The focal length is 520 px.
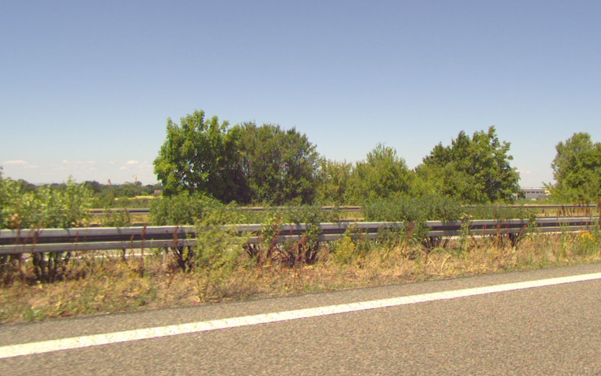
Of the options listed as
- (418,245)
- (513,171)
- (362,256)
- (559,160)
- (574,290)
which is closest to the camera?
(574,290)

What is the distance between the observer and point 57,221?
6.88 m

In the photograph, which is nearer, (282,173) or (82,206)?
(82,206)

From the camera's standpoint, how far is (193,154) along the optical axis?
1262 inches

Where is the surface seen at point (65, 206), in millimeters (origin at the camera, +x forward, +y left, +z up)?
(7048, 3206, -241)

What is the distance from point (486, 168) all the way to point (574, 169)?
20098 millimetres

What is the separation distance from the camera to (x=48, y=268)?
691 cm

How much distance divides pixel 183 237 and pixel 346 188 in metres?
32.3

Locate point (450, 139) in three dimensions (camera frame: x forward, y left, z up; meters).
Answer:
(47.98, -14.02, 4.33)

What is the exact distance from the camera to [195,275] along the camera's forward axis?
643cm

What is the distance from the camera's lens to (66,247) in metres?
6.95

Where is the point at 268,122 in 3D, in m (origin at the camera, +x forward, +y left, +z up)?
(37.33, 2.32, 4.58)

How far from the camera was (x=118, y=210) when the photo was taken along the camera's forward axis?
7.34m

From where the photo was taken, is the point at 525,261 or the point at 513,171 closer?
the point at 525,261

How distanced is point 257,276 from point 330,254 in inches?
95.2

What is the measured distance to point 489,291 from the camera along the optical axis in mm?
6961

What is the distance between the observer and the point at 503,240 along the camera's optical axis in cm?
1154

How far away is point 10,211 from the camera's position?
260 inches

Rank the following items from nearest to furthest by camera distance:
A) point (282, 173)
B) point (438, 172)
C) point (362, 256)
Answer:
point (362, 256), point (282, 173), point (438, 172)

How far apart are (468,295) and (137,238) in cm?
458

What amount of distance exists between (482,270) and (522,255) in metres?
1.91

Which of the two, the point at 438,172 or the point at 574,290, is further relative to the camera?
the point at 438,172

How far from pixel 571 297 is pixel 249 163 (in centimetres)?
2881
